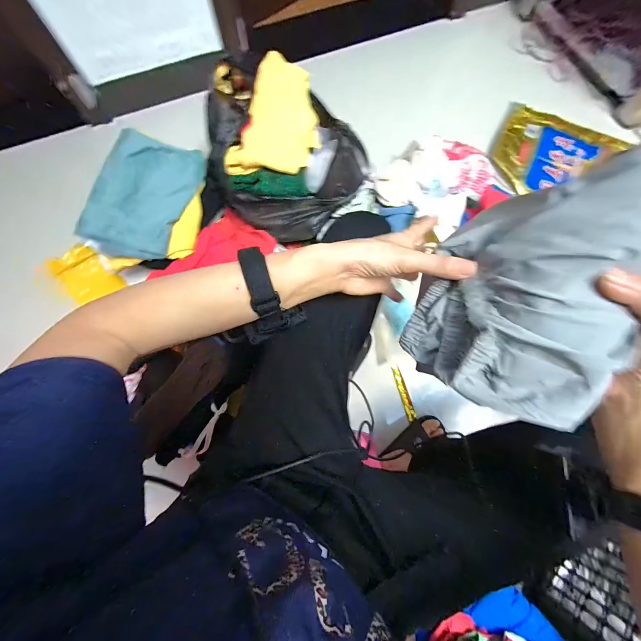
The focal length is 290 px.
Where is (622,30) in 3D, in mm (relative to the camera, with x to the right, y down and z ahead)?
(977, -938, 938)

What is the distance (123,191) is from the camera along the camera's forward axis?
0.596 m

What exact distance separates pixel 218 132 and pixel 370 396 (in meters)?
0.682

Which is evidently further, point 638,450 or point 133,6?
point 133,6

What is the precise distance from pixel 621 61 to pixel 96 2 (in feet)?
5.193

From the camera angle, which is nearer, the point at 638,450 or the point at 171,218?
the point at 638,450

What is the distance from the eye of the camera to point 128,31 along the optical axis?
81.4cm

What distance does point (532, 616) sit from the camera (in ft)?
1.612

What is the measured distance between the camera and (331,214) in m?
0.663

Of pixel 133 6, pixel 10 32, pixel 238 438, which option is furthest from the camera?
pixel 133 6

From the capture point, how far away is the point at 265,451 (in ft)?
1.186

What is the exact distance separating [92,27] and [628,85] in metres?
1.630

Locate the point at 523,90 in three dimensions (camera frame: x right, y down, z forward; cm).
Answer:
(84.5, -95.5, 120.5)

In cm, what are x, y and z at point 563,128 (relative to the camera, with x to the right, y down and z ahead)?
(78.5, -61.9, 93.6)

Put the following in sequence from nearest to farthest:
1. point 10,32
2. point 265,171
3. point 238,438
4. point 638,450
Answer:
point 638,450, point 238,438, point 265,171, point 10,32

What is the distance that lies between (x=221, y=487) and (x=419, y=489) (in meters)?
0.261

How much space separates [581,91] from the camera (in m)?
1.070

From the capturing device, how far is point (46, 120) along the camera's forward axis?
86.5cm

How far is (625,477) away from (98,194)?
33.89 inches

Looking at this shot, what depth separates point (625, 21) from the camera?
3.037ft

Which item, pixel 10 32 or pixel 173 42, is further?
pixel 173 42

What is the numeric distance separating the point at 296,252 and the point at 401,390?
1.818 feet

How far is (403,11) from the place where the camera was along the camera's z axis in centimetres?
114.0
